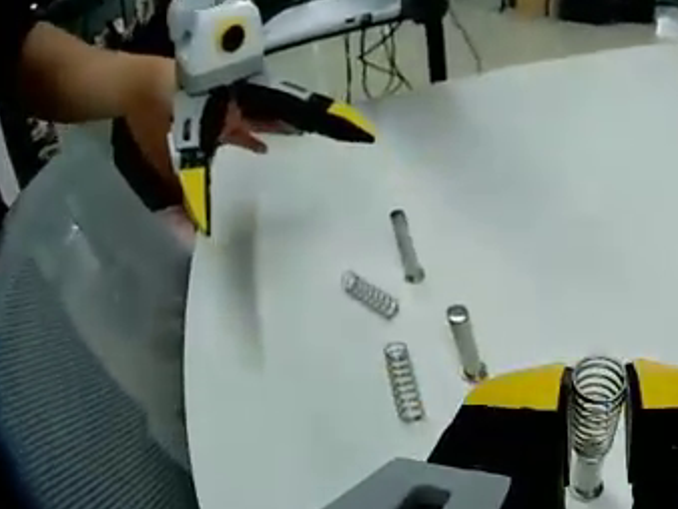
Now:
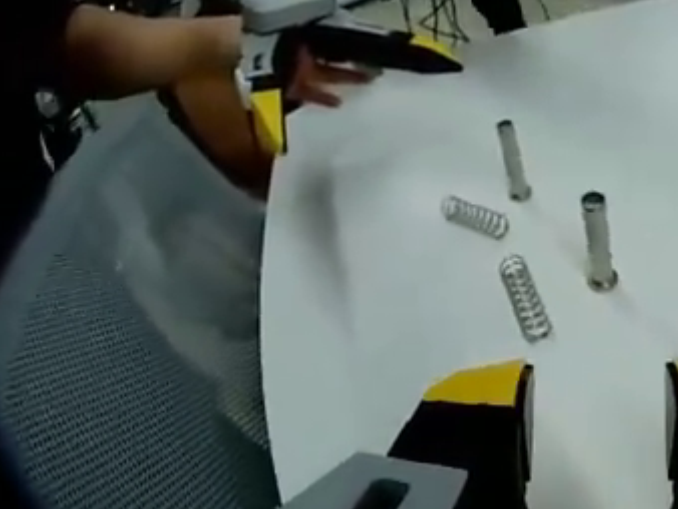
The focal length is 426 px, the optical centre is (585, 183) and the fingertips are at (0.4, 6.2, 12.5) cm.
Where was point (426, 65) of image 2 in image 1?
[341, 132]
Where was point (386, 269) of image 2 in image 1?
[292, 333]
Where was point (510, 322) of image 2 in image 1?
[390, 403]
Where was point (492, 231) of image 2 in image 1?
[383, 311]
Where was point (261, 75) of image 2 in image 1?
[188, 147]
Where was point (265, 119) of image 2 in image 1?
[190, 199]
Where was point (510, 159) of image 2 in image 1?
[404, 245]
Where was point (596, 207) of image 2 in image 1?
[461, 319]
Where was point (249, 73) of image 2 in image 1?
[179, 142]
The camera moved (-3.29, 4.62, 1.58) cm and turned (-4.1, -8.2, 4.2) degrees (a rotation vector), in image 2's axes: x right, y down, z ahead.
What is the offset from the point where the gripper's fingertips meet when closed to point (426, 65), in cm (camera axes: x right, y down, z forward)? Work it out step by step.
In image 1: (341, 132)
Lens distortion: too large to triangulate
Depth by eye ≈ 30.5 cm
Right of the camera ≈ -12.3 cm
Down from the camera ≈ -9.2 cm
Offset = (right, down, depth) - fingertips = (-12.3, -9.2, 30.5) - (0.4, 6.2, 12.5) = (-12.7, -15.4, 18.0) cm
Between the fingers? no
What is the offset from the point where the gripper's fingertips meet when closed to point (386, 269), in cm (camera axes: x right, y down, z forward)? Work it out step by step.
In image 1: (292, 333)
Lens distortion: too large to triangulate
Depth by eye ≈ 25.1 cm
Right of the camera ≈ -12.9 cm
Down from the camera ≈ 5.6 cm
Offset = (right, down, depth) - fingertips = (-12.9, 5.6, 25.1) - (0.4, 6.2, 12.5) = (-13.3, -0.6, 12.6) cm
Between the fingers? no
